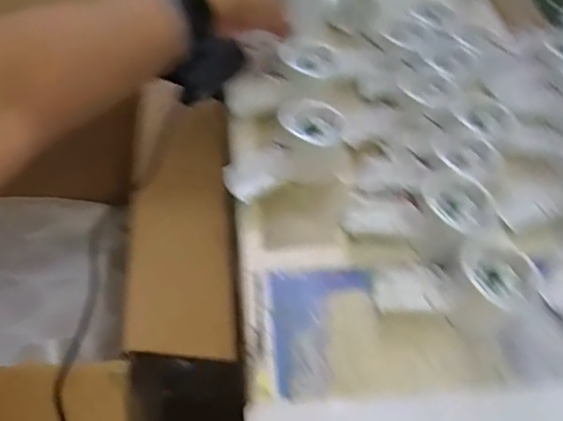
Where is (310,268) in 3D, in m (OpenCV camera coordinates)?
(0.024, 0.049, 0.437)

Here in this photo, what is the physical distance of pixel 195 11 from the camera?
437 mm

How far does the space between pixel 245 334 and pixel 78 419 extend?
0.420 ft

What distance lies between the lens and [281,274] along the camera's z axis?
16.87 inches

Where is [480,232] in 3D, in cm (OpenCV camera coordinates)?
(16.0, 1.8, 41.7)

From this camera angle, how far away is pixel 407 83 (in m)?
0.53

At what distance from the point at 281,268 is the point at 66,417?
19.1 cm

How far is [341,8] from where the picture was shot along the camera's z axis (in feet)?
2.04

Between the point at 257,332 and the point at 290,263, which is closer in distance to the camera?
the point at 257,332

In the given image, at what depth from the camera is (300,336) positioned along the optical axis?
396 millimetres

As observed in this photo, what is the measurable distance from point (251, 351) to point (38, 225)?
42.0 cm

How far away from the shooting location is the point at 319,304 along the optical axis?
1.358 ft

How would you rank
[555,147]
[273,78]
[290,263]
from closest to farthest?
[290,263] → [555,147] → [273,78]

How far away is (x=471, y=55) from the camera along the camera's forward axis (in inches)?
22.26

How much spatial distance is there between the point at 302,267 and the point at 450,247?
0.396ft

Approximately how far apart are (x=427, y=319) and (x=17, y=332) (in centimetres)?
46.7

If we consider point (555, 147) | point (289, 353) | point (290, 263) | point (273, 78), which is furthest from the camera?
point (273, 78)

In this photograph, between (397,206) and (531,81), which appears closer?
(397,206)

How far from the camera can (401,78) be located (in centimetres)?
53.6

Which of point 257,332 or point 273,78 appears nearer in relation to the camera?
point 257,332

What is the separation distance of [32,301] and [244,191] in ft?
1.09

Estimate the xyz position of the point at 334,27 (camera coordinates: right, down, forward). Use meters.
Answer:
(0.064, -0.220, 0.621)

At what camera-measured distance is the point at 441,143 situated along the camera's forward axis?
0.48 m
